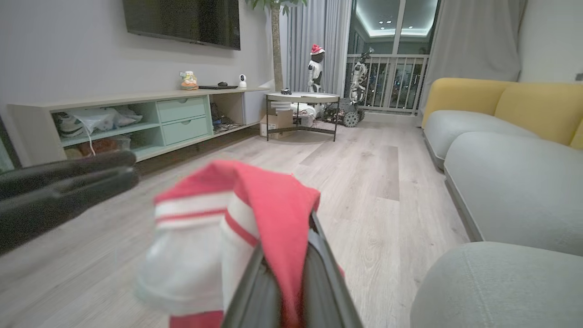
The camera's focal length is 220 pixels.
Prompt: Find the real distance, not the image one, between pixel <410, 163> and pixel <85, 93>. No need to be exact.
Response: 8 feet

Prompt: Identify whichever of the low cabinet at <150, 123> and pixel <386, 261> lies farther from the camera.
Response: The low cabinet at <150, 123>

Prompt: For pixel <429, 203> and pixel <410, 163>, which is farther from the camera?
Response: Pixel <410, 163>

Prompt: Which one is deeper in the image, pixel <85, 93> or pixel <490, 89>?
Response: Pixel <490, 89>

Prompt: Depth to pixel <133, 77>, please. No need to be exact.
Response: 5 feet

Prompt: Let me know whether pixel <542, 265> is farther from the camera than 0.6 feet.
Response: Yes

